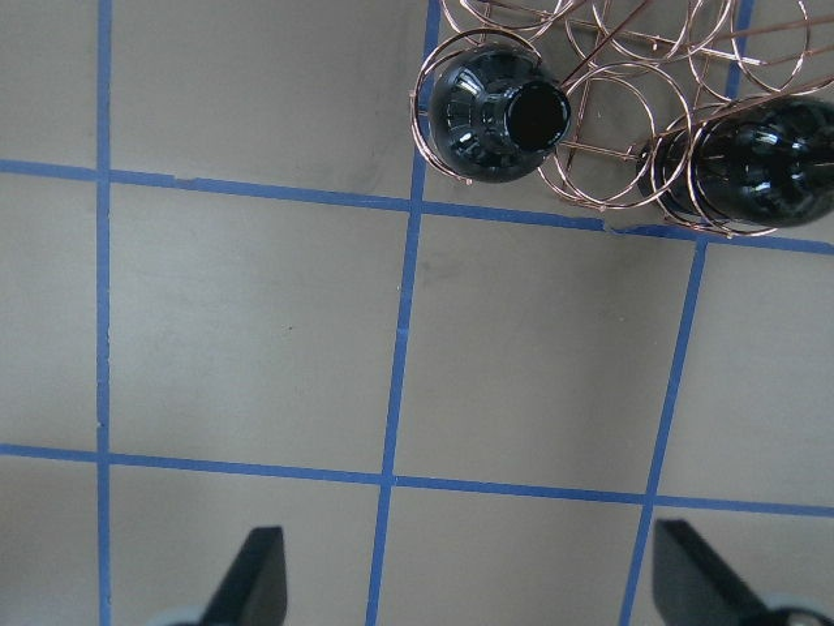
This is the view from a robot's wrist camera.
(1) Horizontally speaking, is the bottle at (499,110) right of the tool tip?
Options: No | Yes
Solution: Yes
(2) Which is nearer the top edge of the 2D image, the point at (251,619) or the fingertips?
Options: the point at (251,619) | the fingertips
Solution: the fingertips
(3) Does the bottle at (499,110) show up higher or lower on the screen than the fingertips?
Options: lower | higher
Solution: higher
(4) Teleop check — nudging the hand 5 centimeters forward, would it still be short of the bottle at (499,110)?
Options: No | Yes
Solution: Yes
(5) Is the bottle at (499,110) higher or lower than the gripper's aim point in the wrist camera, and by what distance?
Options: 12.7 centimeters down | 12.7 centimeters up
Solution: 12.7 centimeters up
